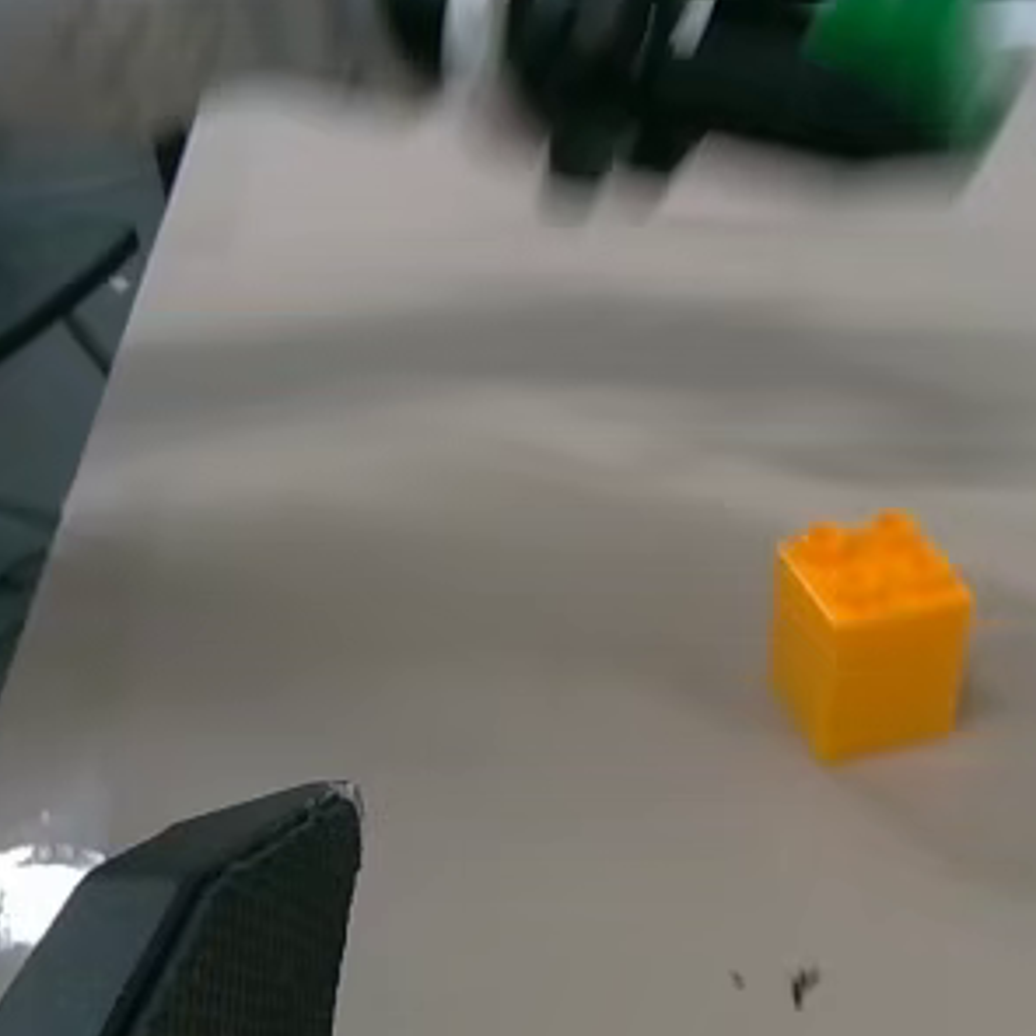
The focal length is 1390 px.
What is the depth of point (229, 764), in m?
0.282
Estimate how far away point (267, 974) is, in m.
0.081
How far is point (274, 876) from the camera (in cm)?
8.2
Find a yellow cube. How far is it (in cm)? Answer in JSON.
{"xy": [869, 607], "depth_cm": 26.6}
